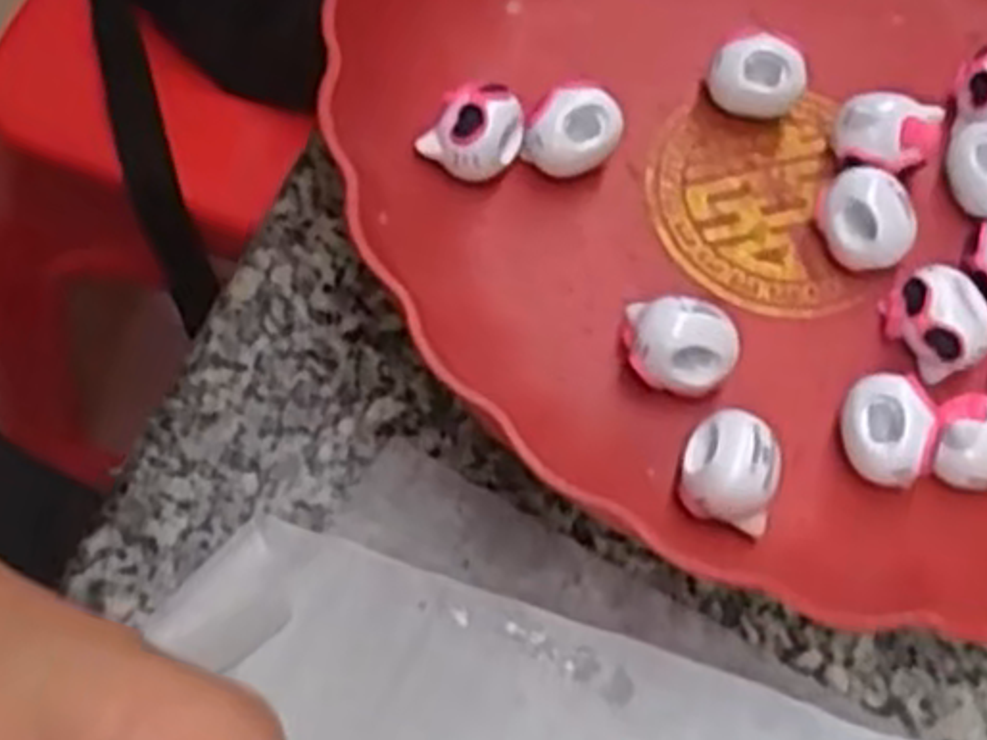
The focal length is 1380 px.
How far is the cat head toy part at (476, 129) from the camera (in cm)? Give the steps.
Endpoints: (513, 93), (445, 174)
Real span ≈ 2.7 cm
Apparent span = √((513 - 445)² + (174 - 93)²) = 106 px
Distance from the camera = focal length · real span / apparent span = 1380 · 2.7 / 106 = 35.2 cm
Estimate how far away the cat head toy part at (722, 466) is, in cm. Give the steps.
Endpoints: (742, 409), (742, 536)
Real span ≈ 3.0 cm
Apparent span = 536 - 409 = 127 px
Distance from the camera = focal length · real span / apparent span = 1380 · 3.0 / 127 = 32.6 cm
